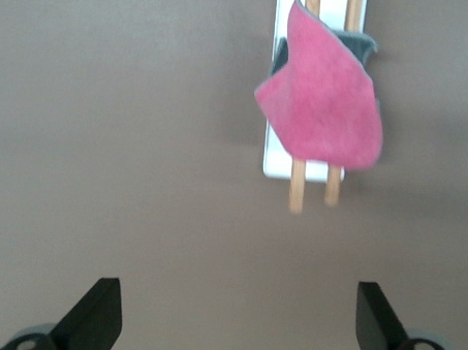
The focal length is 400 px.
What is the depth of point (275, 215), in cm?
54.6
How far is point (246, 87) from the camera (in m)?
0.511
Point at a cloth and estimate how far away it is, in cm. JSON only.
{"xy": [318, 103], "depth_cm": 38.1}
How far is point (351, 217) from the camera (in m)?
0.543
